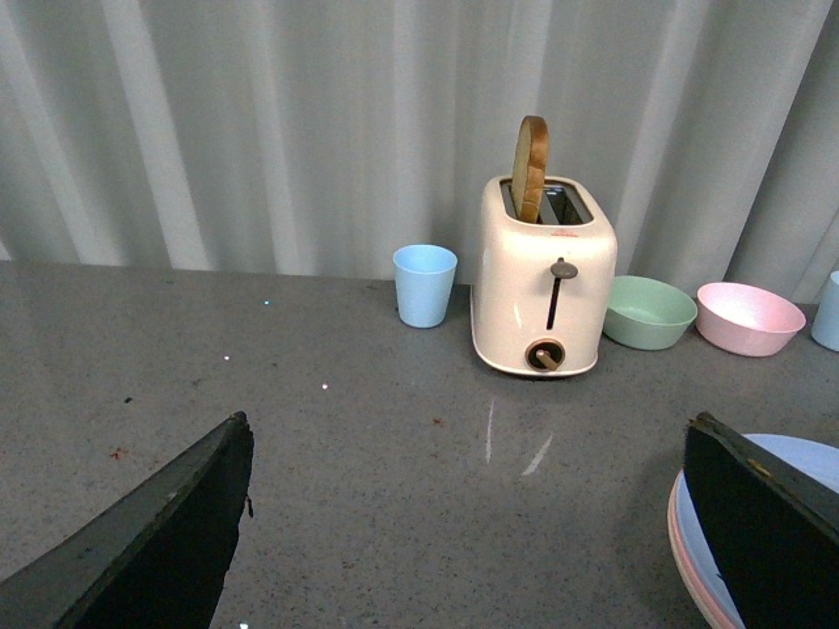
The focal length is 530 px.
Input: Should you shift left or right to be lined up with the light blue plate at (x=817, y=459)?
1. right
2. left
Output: 1. right
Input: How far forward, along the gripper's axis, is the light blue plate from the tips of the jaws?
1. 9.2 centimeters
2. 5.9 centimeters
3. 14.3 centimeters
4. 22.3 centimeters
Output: 4. 22.3 centimeters
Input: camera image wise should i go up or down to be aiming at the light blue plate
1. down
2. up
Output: 1. down
